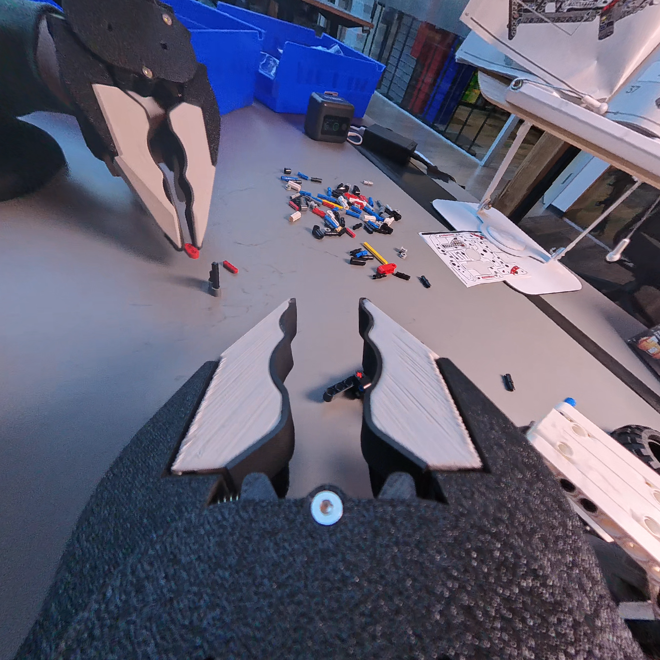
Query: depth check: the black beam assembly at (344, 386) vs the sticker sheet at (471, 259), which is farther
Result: The sticker sheet
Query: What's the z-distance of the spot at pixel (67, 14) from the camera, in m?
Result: Approximately 0.158 m
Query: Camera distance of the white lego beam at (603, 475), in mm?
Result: Approximately 112 mm
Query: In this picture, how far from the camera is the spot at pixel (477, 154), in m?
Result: Approximately 3.737 m
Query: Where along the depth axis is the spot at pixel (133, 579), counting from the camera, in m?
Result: Approximately 0.043 m
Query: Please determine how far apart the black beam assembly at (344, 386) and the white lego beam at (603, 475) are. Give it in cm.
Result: Approximately 12.9 cm
